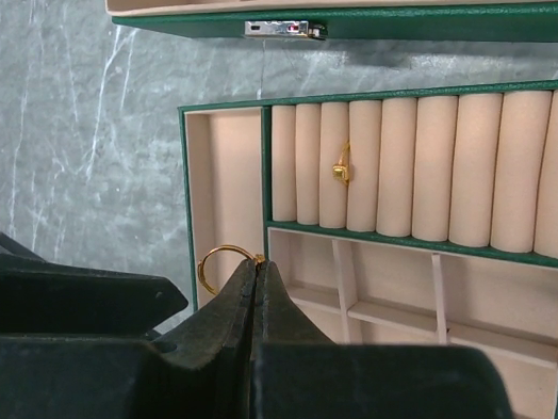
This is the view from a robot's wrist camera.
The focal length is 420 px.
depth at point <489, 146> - 16.8 centimetres
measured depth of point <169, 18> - 20.5 centimetres
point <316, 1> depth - 15.3 centimetres
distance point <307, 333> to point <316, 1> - 12.2 centimetres
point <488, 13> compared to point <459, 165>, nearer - point <488, 13>
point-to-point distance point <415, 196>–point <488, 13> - 8.1 centimetres
